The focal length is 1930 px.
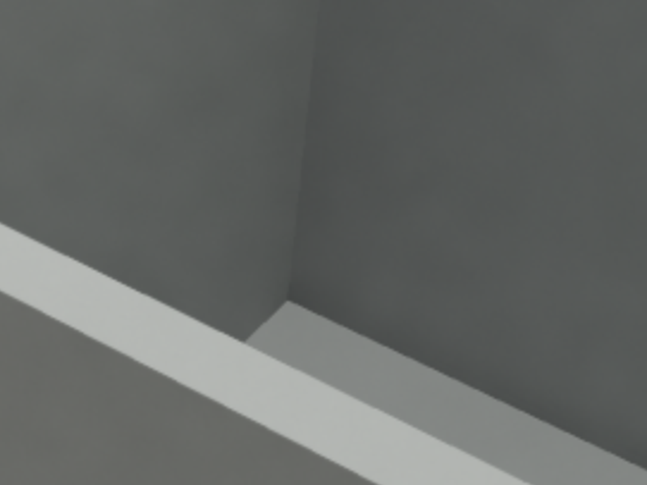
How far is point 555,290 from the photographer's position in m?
0.437

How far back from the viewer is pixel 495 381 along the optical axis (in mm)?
461

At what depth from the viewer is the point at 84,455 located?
9.16 inches

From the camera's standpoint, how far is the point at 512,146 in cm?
42.2

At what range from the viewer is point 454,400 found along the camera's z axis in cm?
46.2

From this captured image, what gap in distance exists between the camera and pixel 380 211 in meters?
0.452
